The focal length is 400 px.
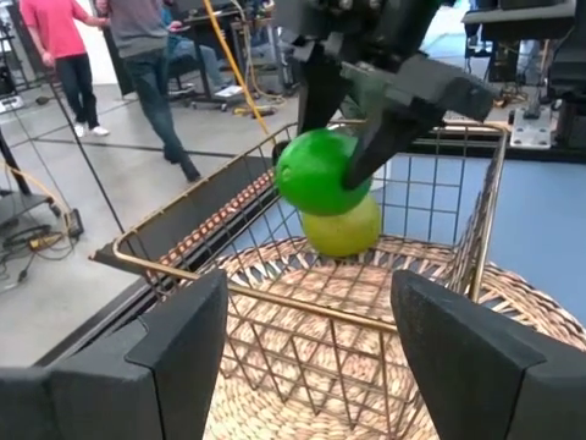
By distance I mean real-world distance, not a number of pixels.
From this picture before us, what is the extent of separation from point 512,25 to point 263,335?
36.54 inches

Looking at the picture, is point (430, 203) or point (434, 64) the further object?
point (430, 203)

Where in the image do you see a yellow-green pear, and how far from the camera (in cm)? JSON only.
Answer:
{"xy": [352, 232], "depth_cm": 39.7}

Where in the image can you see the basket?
(293, 297)

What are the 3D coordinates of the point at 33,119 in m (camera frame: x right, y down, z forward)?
(-2.992, -1.162, 4.379)

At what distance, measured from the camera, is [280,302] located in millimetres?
192

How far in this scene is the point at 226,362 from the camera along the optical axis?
32.4 centimetres

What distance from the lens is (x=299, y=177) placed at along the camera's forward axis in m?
0.297

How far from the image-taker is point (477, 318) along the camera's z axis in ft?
0.250

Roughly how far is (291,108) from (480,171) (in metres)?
3.495

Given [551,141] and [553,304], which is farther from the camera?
[551,141]

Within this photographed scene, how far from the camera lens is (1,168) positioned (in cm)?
313.0

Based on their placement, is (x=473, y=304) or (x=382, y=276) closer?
(x=473, y=304)

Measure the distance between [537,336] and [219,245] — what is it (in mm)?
424

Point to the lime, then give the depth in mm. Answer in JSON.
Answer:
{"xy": [319, 171], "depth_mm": 294}

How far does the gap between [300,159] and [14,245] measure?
271.7 centimetres

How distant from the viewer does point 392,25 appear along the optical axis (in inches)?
10.01

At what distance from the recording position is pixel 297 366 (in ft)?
1.029

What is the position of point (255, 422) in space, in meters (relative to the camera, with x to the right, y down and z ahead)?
(-0.026, 0.142, 0.274)

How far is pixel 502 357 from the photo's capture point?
0.207 ft
